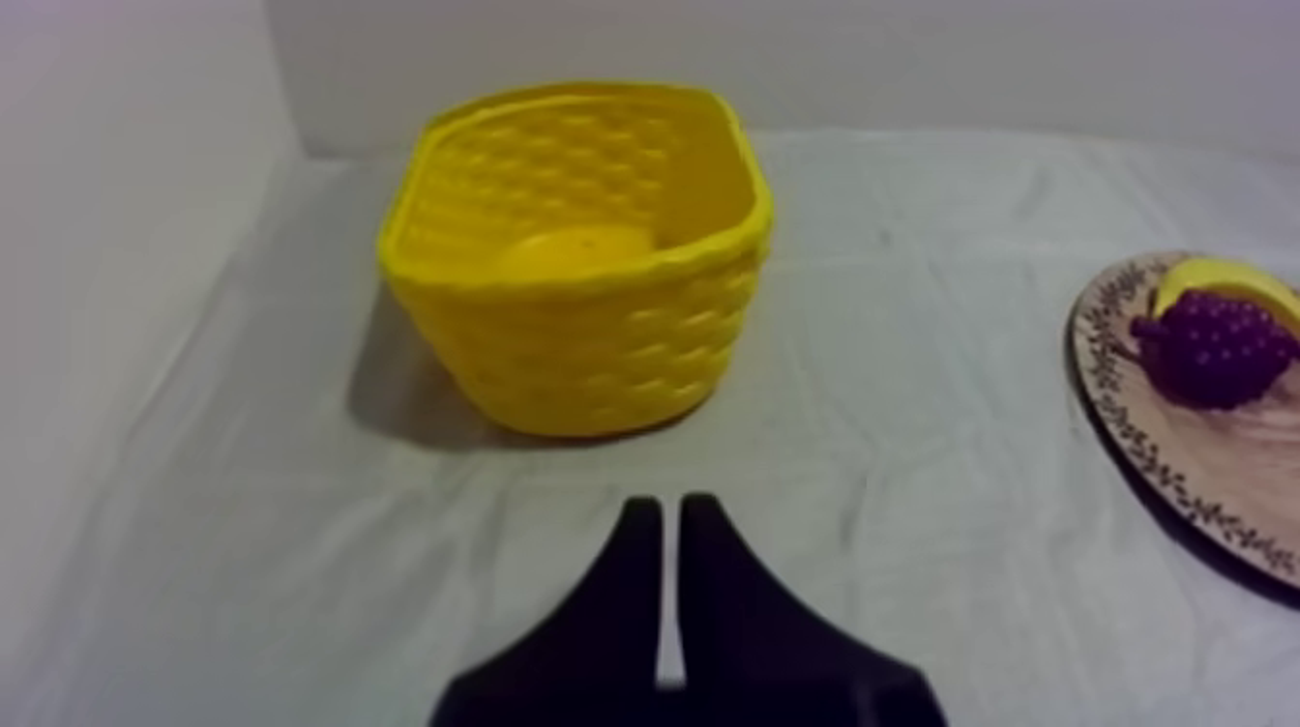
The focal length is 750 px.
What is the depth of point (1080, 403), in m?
0.388
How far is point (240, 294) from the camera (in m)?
0.514
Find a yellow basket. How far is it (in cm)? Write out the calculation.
Location: (585, 345)
Endpoints: (382, 260), (761, 260)
Size in the image = 761 − 382 = 379 px
Actual size ≈ 17.4 cm
Depth = focal length × actual size ÷ size in the image = 750 × 17.4 ÷ 379 = 34.4 cm
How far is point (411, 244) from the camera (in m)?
0.374
